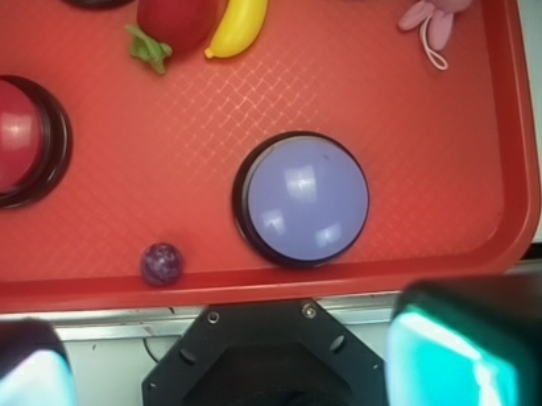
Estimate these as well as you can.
[INFO] the surface at column 104, row 16 depth from viewpoint (cm): 27.9
[INFO] 3D distance between the surface at column 194, row 248 and the surface at column 127, row 40 (cm): 14.6
[INFO] the surface at column 194, row 248 z-depth (cm): 28.3
[INFO] the surface at column 298, row 244 z-depth (cm): 25.6
[INFO] lens-to-surface at column 127, row 40 distance (cm): 28.0
[INFO] depth at the surface at column 317, row 207 (cm): 25.4
